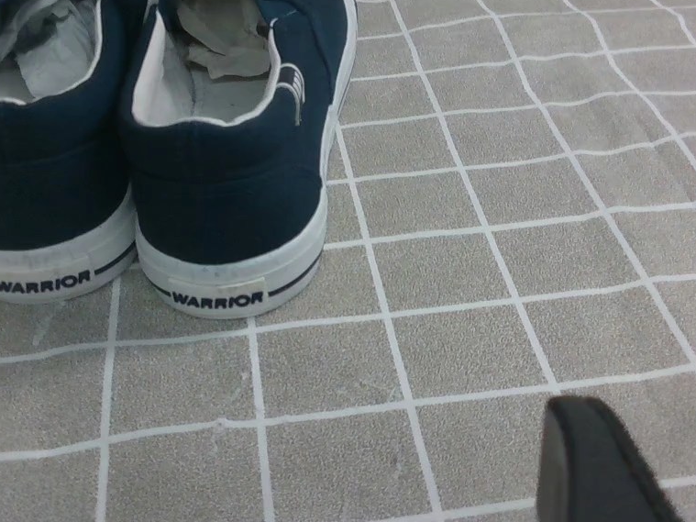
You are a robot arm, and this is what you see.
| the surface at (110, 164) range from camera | 28.7 centimeters. |
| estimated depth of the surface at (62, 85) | 30.9 centimeters. |
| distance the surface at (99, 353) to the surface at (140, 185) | 6.2 centimeters. |
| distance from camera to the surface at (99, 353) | 28.9 centimeters. |
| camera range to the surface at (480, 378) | 28.1 centimeters. |
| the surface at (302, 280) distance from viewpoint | 30.6 centimeters. |
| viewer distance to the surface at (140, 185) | 27.5 centimeters. |
